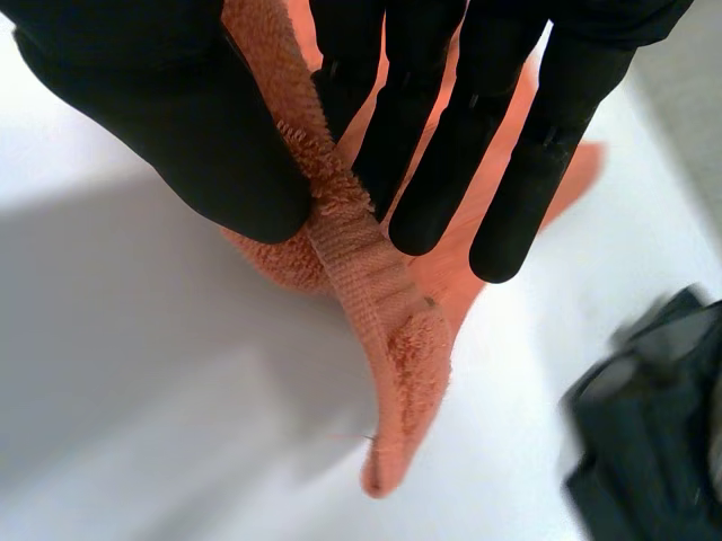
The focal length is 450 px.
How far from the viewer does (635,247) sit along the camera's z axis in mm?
404

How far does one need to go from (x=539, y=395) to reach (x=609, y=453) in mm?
45

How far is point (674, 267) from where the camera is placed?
443 mm

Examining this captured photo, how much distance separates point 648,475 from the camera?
22.3 centimetres

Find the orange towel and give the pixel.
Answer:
(372, 306)

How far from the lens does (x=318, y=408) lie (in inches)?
7.64

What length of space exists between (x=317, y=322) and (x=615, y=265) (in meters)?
0.29

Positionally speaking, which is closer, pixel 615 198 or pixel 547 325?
pixel 547 325

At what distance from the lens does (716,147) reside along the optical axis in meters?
0.53

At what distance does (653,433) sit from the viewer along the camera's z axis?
0.736 feet

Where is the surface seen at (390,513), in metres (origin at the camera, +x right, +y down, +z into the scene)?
(0.015, 0.110, 0.196)

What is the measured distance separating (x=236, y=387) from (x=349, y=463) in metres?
0.06

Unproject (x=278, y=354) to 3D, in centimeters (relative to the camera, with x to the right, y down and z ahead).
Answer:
(-3.4, 3.8, 19.2)

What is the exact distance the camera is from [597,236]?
36.9 cm

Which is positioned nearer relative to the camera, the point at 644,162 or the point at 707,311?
the point at 707,311

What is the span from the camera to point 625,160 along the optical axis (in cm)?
46.7

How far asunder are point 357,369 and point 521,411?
0.354 ft

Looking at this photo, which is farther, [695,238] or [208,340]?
[695,238]
